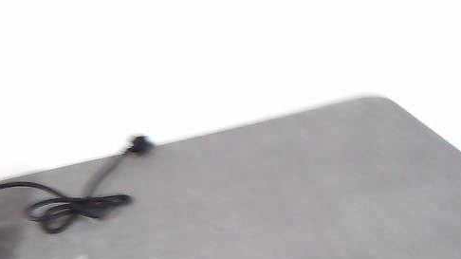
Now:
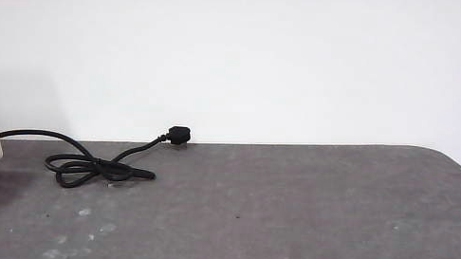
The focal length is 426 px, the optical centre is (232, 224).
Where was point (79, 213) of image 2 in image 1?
out of view
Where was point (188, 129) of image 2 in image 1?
[148, 136]
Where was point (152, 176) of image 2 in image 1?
[128, 200]
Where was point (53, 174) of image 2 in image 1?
[37, 223]
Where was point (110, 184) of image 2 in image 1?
[93, 219]
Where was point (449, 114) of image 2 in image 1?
[390, 60]
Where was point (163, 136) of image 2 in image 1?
[128, 150]
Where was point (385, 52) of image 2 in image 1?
[319, 18]
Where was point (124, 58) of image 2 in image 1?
[67, 83]
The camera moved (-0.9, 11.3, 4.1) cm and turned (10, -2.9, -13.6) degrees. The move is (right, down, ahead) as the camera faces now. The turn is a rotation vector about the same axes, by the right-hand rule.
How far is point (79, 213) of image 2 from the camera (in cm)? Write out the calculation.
Same point in image 1: out of view, so can't triangulate
Depth ≈ 51.2 cm
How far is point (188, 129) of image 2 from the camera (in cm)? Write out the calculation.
Same point in image 1: (148, 136)
Lens distortion: small
Corrected for the turn = (148, 136) rotated by (-10, 2.9, 13.6) degrees = (185, 197)
Disparity in y = 197 − 129 = 68 px
Pixels from centre = 197 − 224 = -27 px
Depth = (focal length × move down − pixels from centre × move ahead) ÷ disparity = (426 × 11.3 − (-27) × 4.1) ÷ 68 = (4813.8 − (-110.7)) ÷ 68 = 4924.5 ÷ 68 = 72.4 cm
